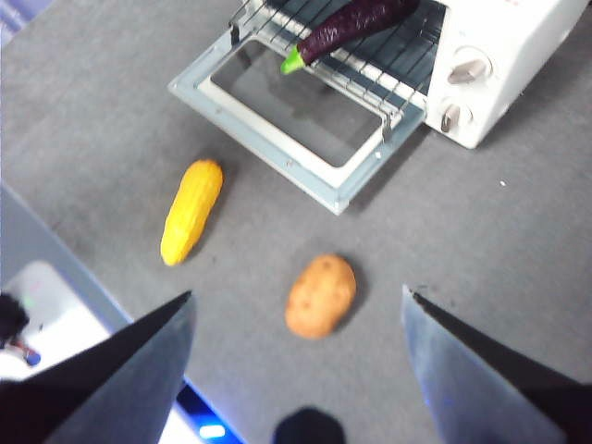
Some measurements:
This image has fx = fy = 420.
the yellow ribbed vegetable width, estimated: 2 inches
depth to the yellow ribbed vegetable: 19 inches
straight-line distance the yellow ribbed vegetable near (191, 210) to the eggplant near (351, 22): 11 inches
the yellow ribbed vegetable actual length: 5 inches
